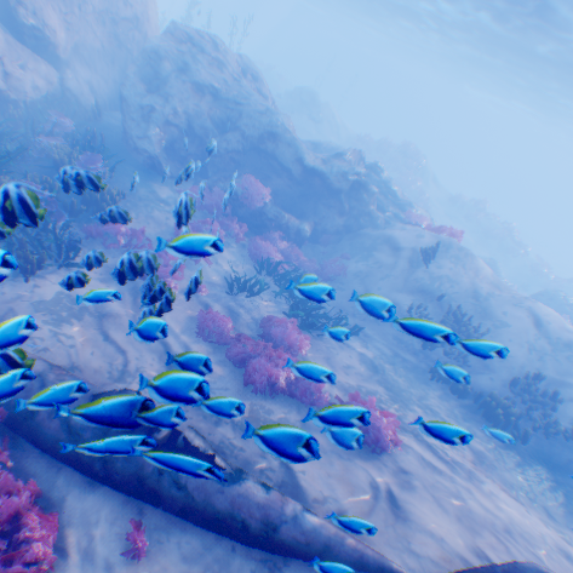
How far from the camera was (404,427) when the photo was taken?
9304 mm

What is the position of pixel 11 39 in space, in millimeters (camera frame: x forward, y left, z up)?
(13525, 9779, 8720)

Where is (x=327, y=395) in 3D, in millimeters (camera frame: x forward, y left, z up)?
(8967, -924, -2555)

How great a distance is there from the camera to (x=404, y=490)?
7.09 m

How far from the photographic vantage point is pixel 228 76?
17.8 m

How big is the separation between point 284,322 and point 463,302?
7378mm

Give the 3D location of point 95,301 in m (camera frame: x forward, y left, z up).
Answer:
(4.69, 2.43, -0.19)

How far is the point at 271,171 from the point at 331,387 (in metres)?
10.5

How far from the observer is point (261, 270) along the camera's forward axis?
14251mm

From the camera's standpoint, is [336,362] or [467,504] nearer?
[467,504]

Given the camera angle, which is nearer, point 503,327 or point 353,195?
point 503,327

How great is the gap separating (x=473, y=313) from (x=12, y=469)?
569 inches

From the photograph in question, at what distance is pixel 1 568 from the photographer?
13.6 feet

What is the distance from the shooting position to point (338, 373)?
10980mm

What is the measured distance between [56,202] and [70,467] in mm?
7798

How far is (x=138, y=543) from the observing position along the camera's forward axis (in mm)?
4941

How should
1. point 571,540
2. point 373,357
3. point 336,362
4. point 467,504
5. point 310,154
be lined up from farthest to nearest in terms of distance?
point 310,154, point 373,357, point 336,362, point 571,540, point 467,504

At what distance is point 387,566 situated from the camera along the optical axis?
540 centimetres

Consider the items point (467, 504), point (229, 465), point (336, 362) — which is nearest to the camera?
point (229, 465)

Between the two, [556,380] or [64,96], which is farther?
[64,96]

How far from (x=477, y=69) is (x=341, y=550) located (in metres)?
50.2

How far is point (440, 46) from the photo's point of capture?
138 ft

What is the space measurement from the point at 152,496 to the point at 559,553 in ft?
24.7
